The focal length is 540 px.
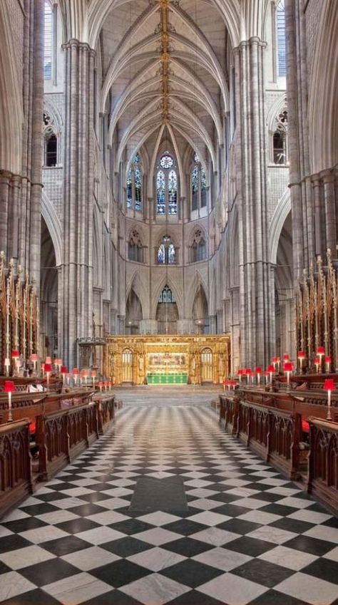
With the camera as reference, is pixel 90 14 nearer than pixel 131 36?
Yes

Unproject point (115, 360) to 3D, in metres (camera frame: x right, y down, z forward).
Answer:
(-3.29, 3.53, 32.72)

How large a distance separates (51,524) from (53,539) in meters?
0.46

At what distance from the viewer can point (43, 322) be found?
3703 cm

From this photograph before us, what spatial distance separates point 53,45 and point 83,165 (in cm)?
754

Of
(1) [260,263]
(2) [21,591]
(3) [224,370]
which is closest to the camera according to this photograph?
(2) [21,591]

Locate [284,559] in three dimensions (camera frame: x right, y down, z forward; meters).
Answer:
(0.83, 1.85, 3.85)

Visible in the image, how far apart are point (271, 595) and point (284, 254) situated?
34.4 m

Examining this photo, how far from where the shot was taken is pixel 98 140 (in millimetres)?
33031

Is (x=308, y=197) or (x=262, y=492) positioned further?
(x=308, y=197)

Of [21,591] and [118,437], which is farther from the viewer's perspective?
[118,437]

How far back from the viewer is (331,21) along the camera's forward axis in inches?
620

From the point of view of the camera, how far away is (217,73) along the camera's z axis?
113ft

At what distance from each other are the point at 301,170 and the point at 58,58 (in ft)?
58.5

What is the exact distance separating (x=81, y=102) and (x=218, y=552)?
26884 mm

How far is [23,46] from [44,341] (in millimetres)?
21587

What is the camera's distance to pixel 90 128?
28.0 meters

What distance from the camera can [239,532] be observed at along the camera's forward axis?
450cm

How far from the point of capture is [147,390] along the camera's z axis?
25984 millimetres

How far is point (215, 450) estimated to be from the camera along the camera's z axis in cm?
924

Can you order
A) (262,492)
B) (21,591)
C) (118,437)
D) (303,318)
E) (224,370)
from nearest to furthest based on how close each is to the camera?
(21,591)
(262,492)
(118,437)
(303,318)
(224,370)

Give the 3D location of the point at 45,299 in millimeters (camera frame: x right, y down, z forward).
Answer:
(-8751, -202, 37906)

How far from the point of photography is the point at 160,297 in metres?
50.2
